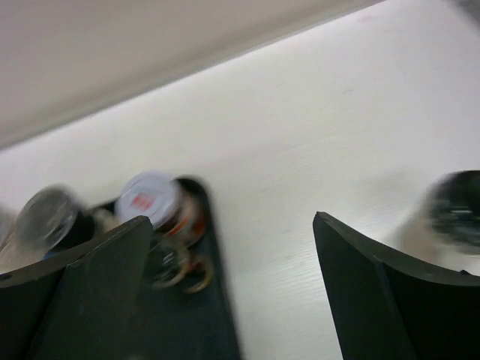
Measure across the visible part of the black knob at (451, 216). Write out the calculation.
Real size ≈ 5.3 cm
Edges: (451, 173), (451, 244)
Apparent size = 244 - 173 = 71 px
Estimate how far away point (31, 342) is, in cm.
6.6
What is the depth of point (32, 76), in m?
0.451
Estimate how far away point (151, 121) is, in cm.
46.3
